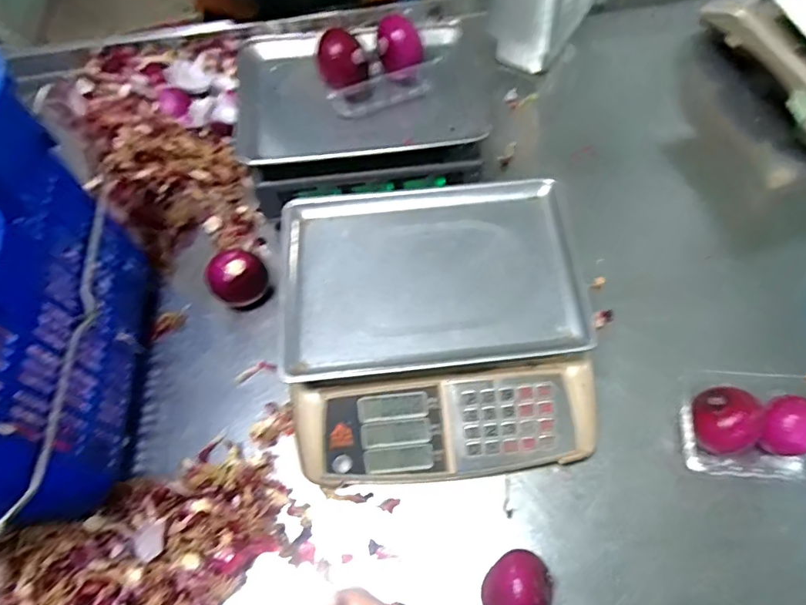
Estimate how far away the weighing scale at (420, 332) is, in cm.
59.2
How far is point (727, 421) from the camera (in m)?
0.533
